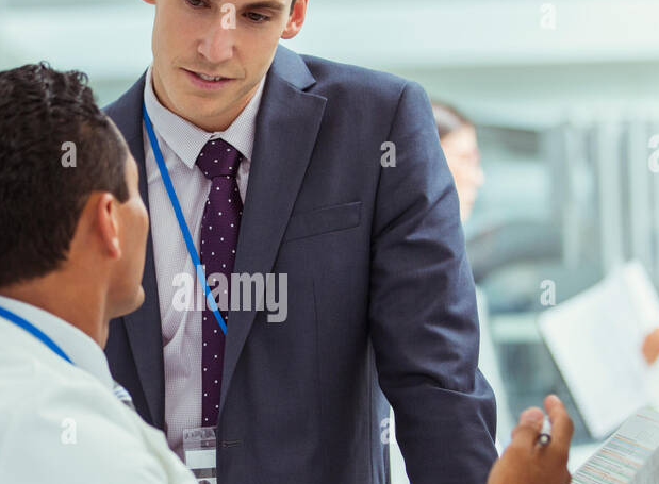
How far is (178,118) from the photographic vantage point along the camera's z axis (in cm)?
161

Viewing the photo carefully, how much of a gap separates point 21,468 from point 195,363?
610 mm

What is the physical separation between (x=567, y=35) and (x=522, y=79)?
0.59 feet

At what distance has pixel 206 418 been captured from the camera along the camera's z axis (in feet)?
4.99

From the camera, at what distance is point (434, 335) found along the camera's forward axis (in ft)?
4.94

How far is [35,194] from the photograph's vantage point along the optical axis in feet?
3.58

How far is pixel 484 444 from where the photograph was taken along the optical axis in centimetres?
147

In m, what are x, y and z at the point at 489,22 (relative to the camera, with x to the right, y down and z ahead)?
(0.47, -0.65, 3.86)

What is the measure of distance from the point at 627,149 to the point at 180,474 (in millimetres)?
2998

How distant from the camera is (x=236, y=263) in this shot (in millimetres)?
1537

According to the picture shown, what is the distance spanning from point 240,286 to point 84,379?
0.50 metres

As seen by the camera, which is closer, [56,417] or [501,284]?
[56,417]

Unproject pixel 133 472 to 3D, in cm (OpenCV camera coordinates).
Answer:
(-15, 18, 94)

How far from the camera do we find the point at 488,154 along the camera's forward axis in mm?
3838

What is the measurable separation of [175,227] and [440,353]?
1.22 feet

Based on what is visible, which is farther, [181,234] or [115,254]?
[181,234]

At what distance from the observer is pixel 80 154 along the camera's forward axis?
112 centimetres

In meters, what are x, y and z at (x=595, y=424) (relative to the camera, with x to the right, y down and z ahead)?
(0.68, 0.47, 3.28)

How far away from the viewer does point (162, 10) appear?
1.57 meters

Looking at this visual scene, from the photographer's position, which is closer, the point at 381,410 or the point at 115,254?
the point at 115,254

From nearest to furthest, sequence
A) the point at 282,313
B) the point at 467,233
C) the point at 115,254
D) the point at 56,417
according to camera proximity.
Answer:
1. the point at 56,417
2. the point at 115,254
3. the point at 282,313
4. the point at 467,233

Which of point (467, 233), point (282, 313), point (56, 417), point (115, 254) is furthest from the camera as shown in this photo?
point (467, 233)

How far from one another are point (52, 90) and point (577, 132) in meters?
2.89
